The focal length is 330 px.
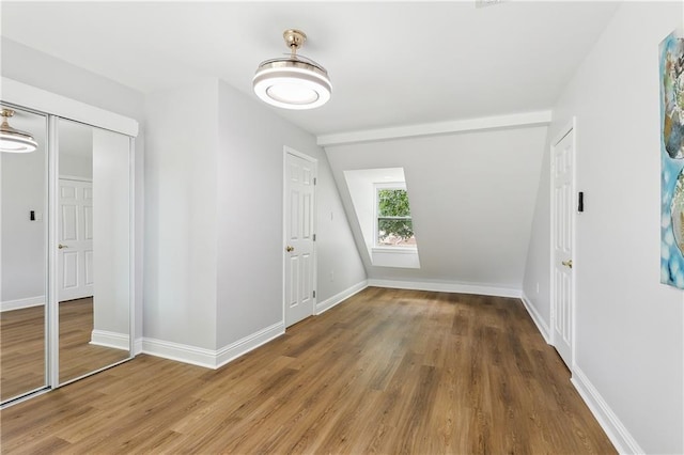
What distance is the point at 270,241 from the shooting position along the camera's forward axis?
3543mm

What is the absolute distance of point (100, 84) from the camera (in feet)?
9.06

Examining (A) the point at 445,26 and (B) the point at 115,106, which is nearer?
(A) the point at 445,26

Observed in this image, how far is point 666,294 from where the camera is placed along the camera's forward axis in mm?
1399

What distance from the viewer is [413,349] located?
3.28 meters

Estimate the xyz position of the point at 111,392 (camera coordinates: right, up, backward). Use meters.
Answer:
(-1.67, -1.19, -2.37)

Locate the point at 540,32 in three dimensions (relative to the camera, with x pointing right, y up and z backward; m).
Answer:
(1.27, 1.25, -2.11)

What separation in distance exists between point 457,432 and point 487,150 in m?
3.17

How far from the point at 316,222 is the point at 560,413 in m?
3.25

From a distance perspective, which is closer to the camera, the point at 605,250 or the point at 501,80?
the point at 605,250

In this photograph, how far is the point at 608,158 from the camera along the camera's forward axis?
78.9 inches

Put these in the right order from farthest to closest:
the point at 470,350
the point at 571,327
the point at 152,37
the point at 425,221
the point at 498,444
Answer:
the point at 425,221 → the point at 470,350 → the point at 571,327 → the point at 152,37 → the point at 498,444

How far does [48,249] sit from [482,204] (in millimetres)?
4680

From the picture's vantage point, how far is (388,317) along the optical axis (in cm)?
443

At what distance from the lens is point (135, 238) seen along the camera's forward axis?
303 centimetres

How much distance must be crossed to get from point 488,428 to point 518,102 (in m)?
2.92

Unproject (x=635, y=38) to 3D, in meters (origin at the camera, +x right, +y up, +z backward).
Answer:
(1.53, 0.99, -1.71)

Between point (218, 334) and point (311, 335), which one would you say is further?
point (311, 335)

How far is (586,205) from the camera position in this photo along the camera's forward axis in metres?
2.35

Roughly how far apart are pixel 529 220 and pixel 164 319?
4613 millimetres

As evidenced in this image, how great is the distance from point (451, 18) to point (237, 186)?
2.15 meters

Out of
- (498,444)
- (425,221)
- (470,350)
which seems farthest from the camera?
(425,221)

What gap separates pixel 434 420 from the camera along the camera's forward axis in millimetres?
2059
